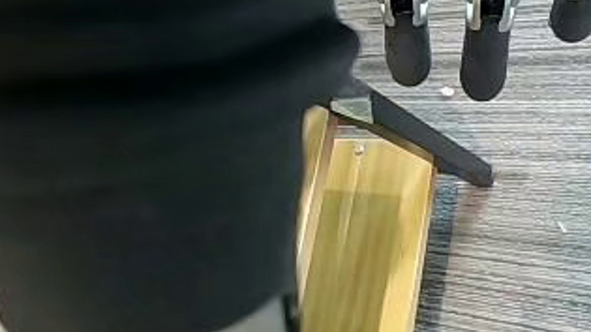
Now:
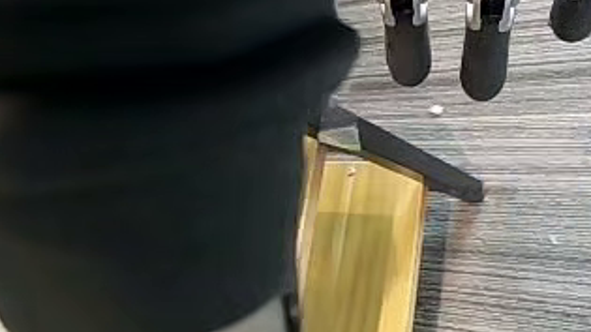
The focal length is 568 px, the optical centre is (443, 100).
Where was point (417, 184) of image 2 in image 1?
[427, 165]
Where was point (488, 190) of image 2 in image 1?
[498, 174]
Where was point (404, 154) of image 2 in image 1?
[416, 132]
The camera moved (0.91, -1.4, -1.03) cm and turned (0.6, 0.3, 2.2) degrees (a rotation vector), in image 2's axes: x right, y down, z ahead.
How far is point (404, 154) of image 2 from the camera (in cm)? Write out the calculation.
Match in image 1: (416, 132)
Lens distortion: small
With the camera's turn undone = (416, 132) rotated by (-0.6, -0.3, -2.2) degrees = (414, 139)
Disparity in y = 139 − 154 = -15 px
Pixels from centre = 139 − 100 = 39 px
Depth = (focal length × move down − pixels from centre × move ahead) / disparity = (568 × (-1.4) − 39 × (-1.03)) / (-15) = (-795.2 − (-40.17)) / (-15) = -755.03 / (-15) = 50.3 cm
